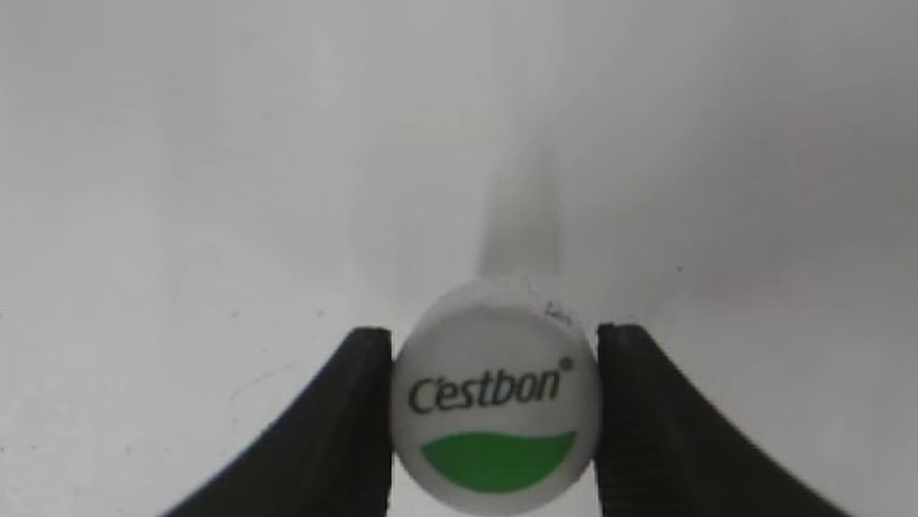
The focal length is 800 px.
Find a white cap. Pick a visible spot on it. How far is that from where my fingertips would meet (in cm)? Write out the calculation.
Where the fingertips would meet: at (498, 386), depth ~ 12.1 cm
White cap: at (497, 417), depth ~ 10.8 cm
Ahead = object depth - fingertip depth = 10.8 - 12.1 = -1.3 cm
Right of the fingertips ~ 0.0 cm
Down from the fingertips ~ 0.1 cm
Distance = sqrt(ahead**2 + right**2 + down**2) = sqrt((-1.3)**2 + 0.0**2 + 0.1**2) = 1.3 cm
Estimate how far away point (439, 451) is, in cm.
11.0
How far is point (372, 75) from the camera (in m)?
0.13
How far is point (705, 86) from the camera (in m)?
0.13
